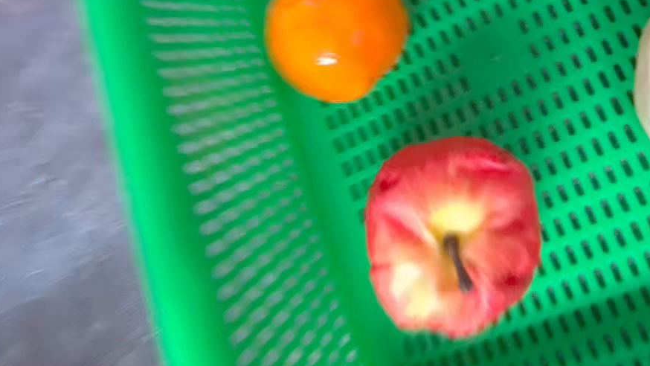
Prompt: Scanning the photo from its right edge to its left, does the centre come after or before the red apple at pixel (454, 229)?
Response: after

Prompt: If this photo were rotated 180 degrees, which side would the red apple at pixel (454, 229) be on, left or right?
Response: left

